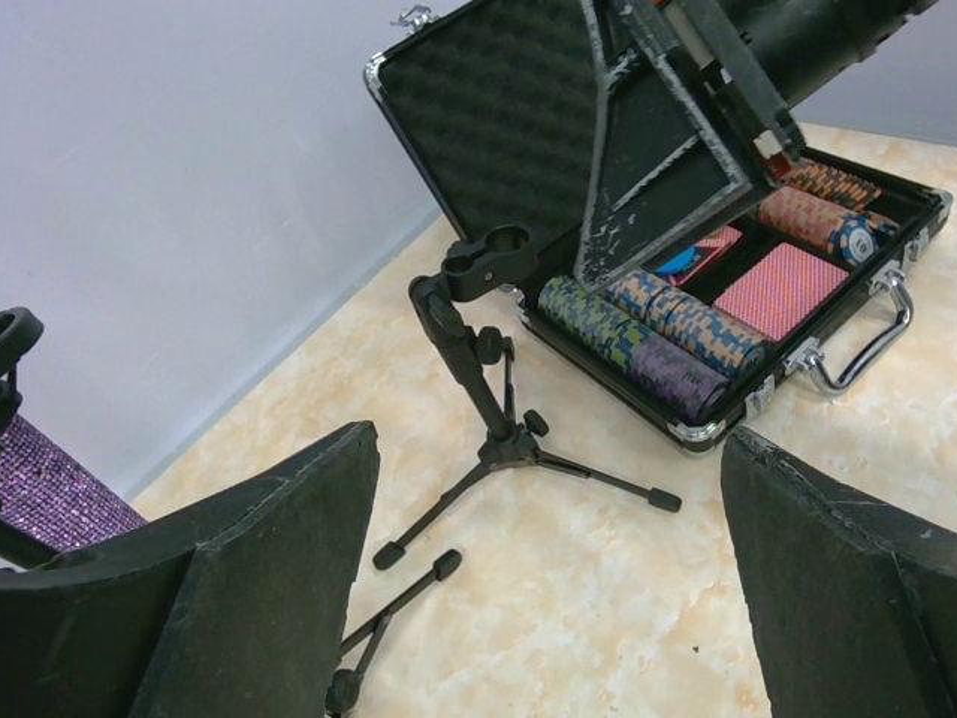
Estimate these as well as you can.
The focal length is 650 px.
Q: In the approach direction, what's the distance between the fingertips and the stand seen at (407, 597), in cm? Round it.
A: 7 cm forward.
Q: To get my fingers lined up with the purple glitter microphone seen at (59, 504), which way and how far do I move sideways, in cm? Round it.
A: I'd say 21 cm left.
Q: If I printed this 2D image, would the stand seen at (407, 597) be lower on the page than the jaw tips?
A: Yes.
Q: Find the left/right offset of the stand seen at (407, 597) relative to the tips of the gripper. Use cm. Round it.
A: 9 cm left or so.
